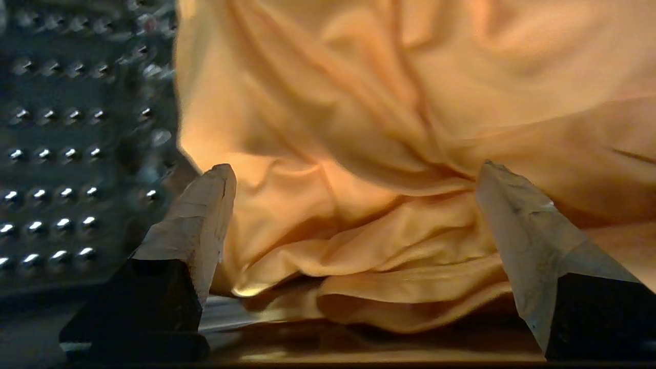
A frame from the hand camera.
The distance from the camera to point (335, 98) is 0.142 m.
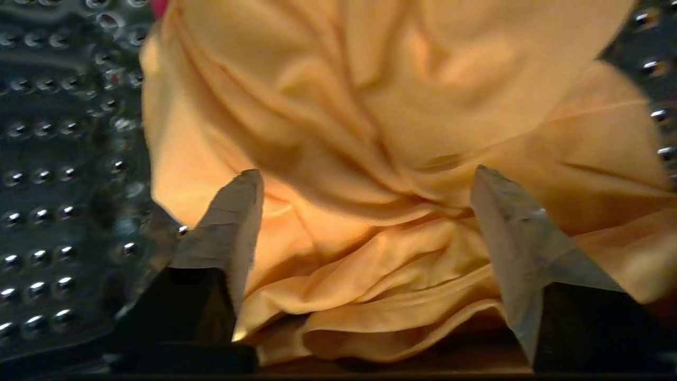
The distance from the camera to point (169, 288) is 0.075 m.
